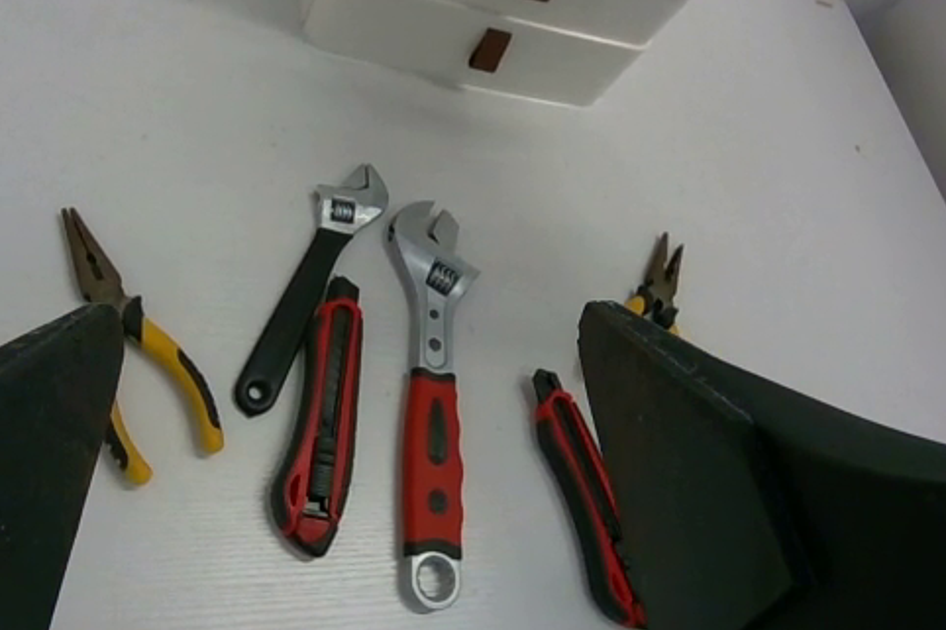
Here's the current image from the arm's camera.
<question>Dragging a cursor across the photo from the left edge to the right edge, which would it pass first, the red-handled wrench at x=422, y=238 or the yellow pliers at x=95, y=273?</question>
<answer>the yellow pliers</answer>
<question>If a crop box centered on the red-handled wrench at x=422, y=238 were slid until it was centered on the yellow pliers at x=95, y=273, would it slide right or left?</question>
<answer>left</answer>
